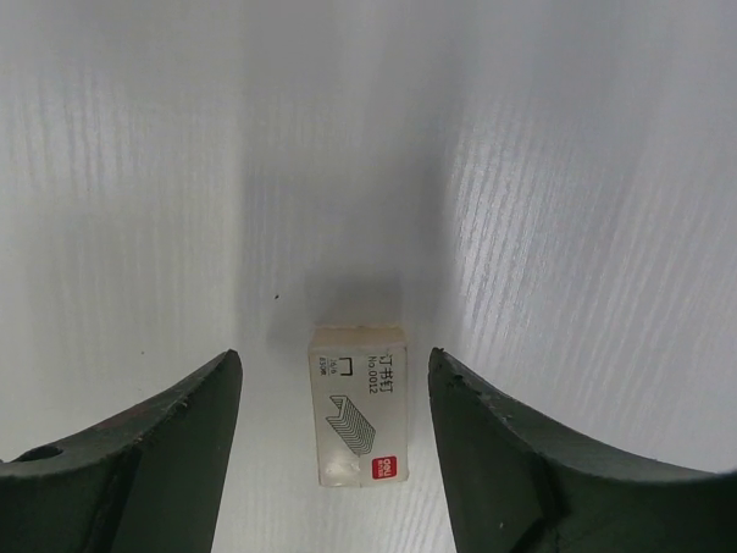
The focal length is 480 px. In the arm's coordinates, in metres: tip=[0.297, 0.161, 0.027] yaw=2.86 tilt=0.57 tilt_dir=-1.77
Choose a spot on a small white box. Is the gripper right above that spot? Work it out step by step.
Small white box: at (355, 363)
Where the gripper would land: (334, 361)
Offset right in the picture ≈ 0.006 m
Offset up in the picture ≈ 0.000 m
Picture right, in the arm's axes = (cos(yaw), sin(yaw)) = (cos(2.86), sin(2.86)) = (-0.961, 0.278)
Picture up, in the arm's axes = (-sin(yaw), cos(yaw)) = (-0.278, -0.961)
Move = offset right × picture right + offset up × picture up = 0.006 × (-0.961, 0.278) + 0.000 × (-0.278, -0.961) = (-0.006, 0.002) m
Goal = tip + move = (0.297, 0.161) + (-0.006, 0.002) = (0.291, 0.163) m
Length of the move = √((-0.006)² + 0.002²) = 0.006 m
Lined up (within 0.02 m)? 0.006 < 0.02, so yes
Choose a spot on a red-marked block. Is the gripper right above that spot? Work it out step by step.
Red-marked block: at (386, 466)
Where the gripper would land: (334, 361)
Offset right in the picture ≈ 0.017 m
Offset up in the picture ≈ -0.039 m
Picture right, in the arm's axes = (cos(yaw), sin(yaw)) = (cos(2.86), sin(2.86)) = (-0.961, 0.278)
Picture up, in the arm's axes = (-sin(yaw), cos(yaw)) = (-0.278, -0.961)
Move = offset right × picture right + offset up × picture up = 0.017 × (-0.961, 0.278) + (-0.039) × (-0.278, -0.961) = (-0.005, 0.042) m
Goal = tip + move = (0.297, 0.161) + (-0.005, 0.042) = (0.292, 0.203) m
Length of the move = √((-0.005)² + 0.042²) = 0.042 m
Lined up (within 0.02 m)? 0.042 ≥ 0.02, so no
